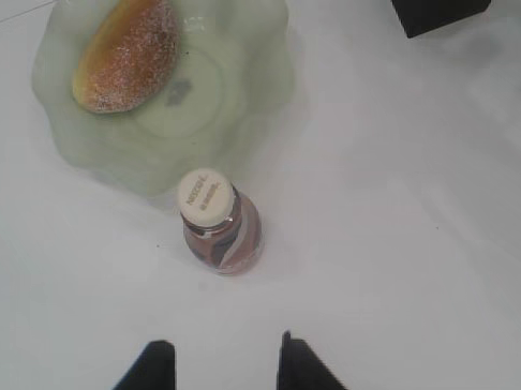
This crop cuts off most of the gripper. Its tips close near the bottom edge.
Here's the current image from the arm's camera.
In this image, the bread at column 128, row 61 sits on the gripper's left.
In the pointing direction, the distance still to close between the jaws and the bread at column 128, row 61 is 13.8 in.
